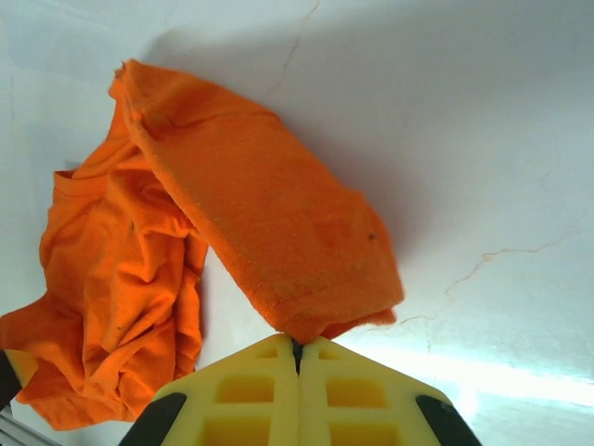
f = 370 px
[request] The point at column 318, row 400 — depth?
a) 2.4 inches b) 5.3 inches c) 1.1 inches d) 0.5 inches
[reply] a
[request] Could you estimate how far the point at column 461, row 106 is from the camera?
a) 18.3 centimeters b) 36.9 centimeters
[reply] a
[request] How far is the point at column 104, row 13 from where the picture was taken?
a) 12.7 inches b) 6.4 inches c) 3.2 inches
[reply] a
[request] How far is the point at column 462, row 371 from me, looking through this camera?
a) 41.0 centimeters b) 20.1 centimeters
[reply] b
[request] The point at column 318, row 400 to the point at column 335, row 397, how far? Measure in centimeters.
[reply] 1.1 centimeters
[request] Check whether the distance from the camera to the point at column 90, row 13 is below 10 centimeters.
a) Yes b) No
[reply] b
